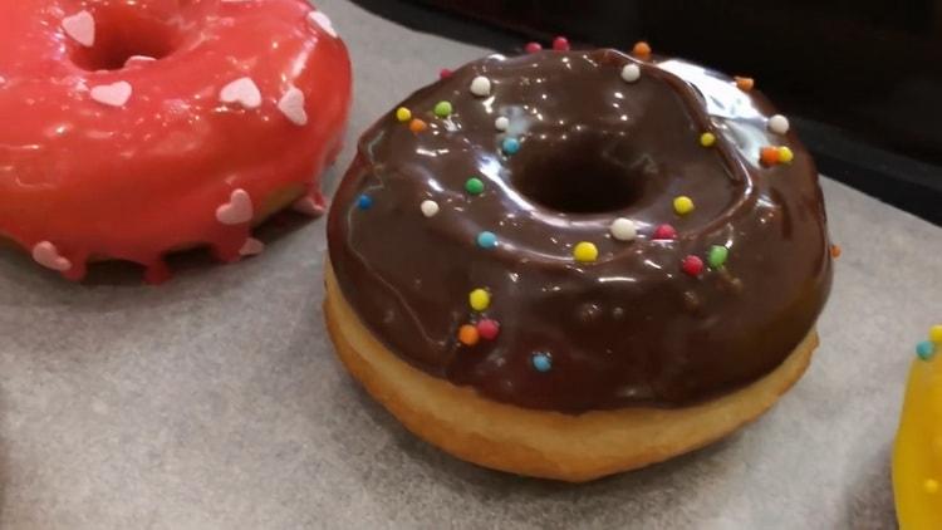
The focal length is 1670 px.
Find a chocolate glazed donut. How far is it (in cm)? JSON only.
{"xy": [584, 231], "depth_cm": 29.8}
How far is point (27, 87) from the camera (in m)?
0.34
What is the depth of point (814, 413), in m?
0.33
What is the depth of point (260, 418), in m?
0.33
